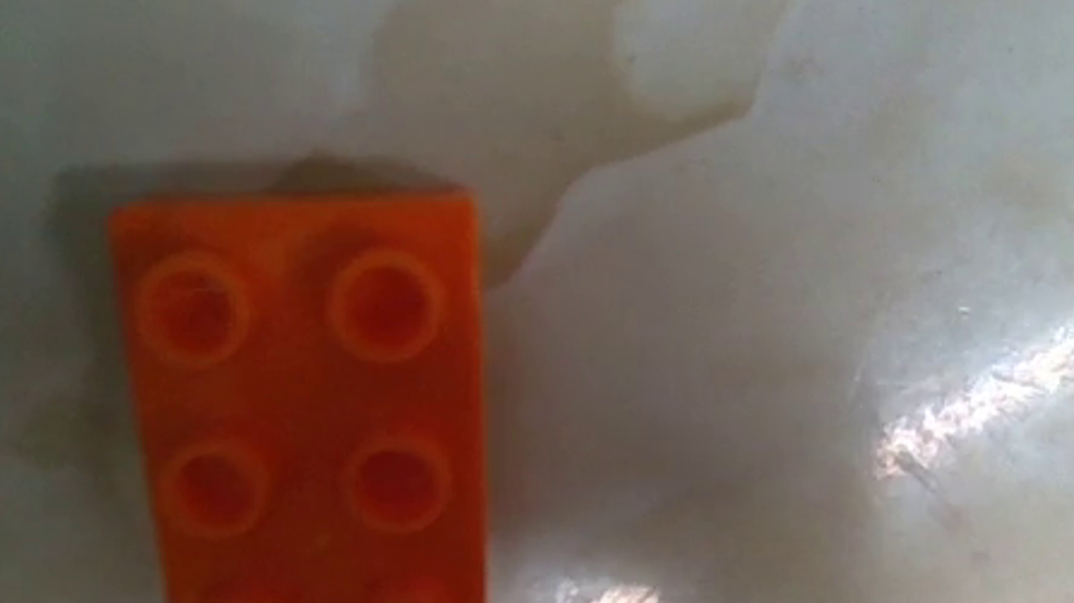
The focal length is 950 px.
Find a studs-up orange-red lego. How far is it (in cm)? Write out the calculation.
Location: (306, 354)
Opposite edges: (154, 511), (483, 500)
Size in the image = √((483 − 154)² + (511 − 500)²) = 329 px
True size ≈ 3.0 cm
Distance = focal length × true size ÷ size in the image = 950 × 3.0 ÷ 329 = 8.7 cm
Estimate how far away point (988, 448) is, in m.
0.099
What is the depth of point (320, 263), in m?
0.080
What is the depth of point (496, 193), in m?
0.089
